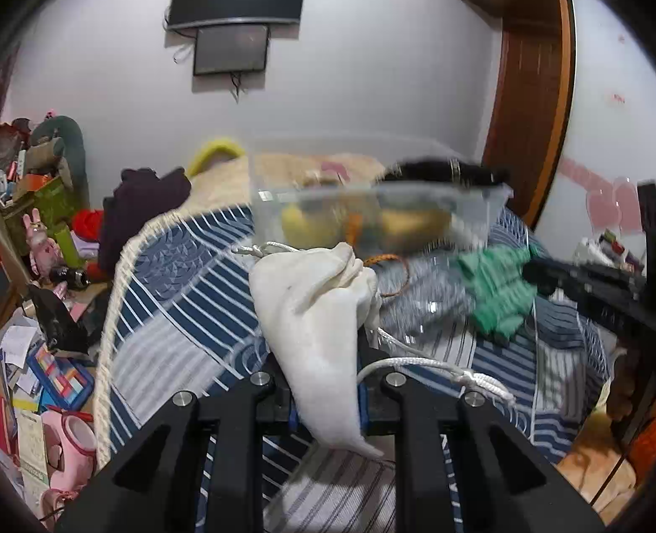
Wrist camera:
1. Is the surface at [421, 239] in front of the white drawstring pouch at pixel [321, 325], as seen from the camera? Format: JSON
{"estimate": false}
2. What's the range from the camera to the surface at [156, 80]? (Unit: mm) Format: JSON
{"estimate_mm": 875}
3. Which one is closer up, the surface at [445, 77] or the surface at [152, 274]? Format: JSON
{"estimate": "surface at [152, 274]"}
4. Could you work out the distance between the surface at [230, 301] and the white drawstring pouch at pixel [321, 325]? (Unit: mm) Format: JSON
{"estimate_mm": 115}
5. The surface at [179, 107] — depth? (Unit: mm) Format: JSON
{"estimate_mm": 1038}
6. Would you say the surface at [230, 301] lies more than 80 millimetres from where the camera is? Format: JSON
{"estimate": true}
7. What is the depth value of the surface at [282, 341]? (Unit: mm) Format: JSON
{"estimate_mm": 87}
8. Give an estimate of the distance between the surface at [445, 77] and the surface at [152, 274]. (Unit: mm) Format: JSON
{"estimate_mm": 2126}
